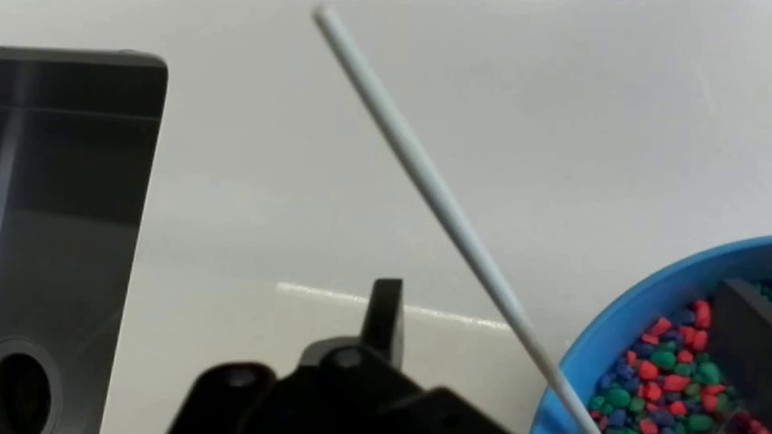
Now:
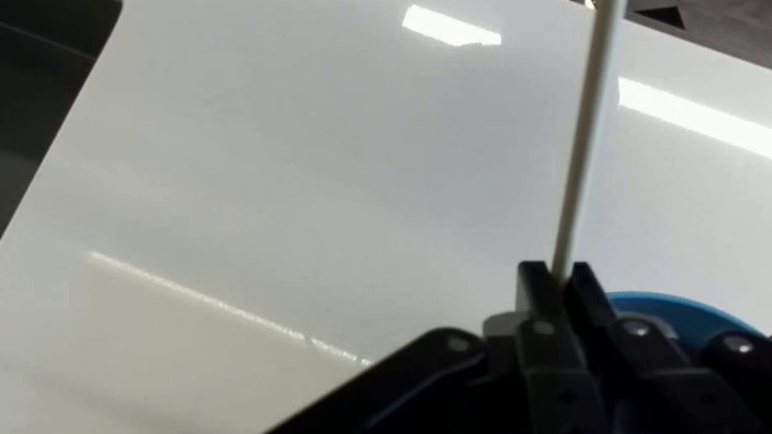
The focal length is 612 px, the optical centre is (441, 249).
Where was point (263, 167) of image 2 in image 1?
[316, 189]
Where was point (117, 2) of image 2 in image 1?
[162, 68]
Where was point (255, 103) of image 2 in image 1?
[295, 124]
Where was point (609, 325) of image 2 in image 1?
on the gripper
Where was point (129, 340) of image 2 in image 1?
hidden
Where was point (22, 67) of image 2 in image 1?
[132, 143]
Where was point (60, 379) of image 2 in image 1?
out of view
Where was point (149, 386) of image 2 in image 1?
hidden
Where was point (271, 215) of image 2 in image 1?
[334, 236]
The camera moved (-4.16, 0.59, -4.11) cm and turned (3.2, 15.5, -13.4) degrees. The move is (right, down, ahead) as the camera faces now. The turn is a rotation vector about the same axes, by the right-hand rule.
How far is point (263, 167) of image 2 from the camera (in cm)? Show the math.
Same point in image 1: (316, 189)
Lens distortion: small
Without the rotation = (316, 189) rotated by (-3.2, -15.5, 13.4) degrees = (147, 169)
Parallax in x = 147 - 263 = -116 px
Pixels from centre = 147 - 441 = -294 px
Depth = (focal length · move right - pixels from centre · move ahead) / parallax = (612 · (-4.16) - (-294) · (-4.11)) / (-116) = (-2545.92 - 1208.34) / (-116) = -3754.26 / (-116) = 32.4 cm
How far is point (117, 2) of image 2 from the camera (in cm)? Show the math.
Same point in image 1: (162, 68)
Lens distortion: small
Without the rotation = (162, 68) rotated by (-3.2, -15.5, 13.4) degrees = (-4, -12)
Parallax in x = -4 - 117 = -121 px
Pixels from centre = -4 - 441 = -445 px
Depth = (focal length · move right - pixels from centre · move ahead) / parallax = (612 · (-4.16) - (-445) · (-4.11)) / (-121) = (-2545.92 - 1828.95) / (-121) = -4374.87 / (-121) = 36.2 cm
